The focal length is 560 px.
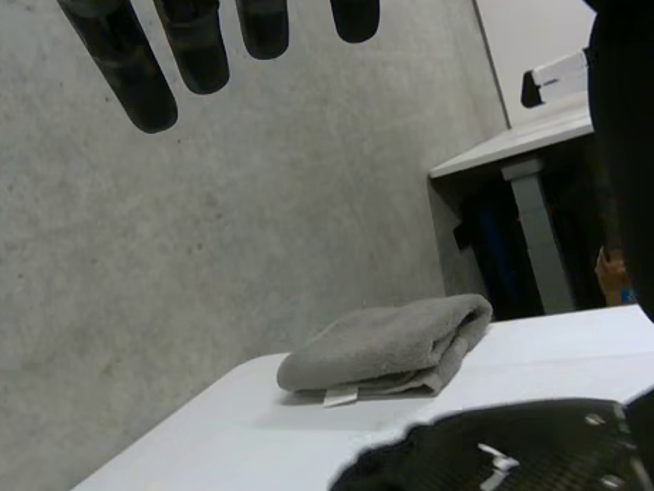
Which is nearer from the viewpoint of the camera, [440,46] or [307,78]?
[307,78]

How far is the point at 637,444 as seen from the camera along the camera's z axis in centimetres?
20.4

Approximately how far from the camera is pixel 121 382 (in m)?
0.782

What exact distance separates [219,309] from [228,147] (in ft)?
0.990

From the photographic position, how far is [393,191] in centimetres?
152.6

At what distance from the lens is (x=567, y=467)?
0.208 metres

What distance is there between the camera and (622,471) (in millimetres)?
199

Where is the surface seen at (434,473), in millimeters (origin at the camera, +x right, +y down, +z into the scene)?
(46, 97, 233)

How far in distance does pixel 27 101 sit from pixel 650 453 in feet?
2.627

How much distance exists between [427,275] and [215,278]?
809 mm

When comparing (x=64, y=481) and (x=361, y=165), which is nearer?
(x=64, y=481)

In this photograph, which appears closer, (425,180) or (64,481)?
(64,481)

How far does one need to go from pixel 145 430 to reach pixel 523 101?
6.645 feet

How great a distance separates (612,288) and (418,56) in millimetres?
993

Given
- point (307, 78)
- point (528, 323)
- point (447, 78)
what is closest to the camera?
point (528, 323)

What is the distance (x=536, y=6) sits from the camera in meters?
2.287

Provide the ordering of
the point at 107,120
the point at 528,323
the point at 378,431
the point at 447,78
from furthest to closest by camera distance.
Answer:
the point at 447,78
the point at 107,120
the point at 528,323
the point at 378,431

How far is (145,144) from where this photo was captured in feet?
2.934

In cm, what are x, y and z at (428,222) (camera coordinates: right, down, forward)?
(31.0, -6.9, 168.2)

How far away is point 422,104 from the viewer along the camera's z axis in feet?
5.937

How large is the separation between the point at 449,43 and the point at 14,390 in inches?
76.41

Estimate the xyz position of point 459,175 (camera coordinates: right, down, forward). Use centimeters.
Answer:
(45.8, -23.9, 189.5)

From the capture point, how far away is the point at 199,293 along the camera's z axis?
36.26 inches
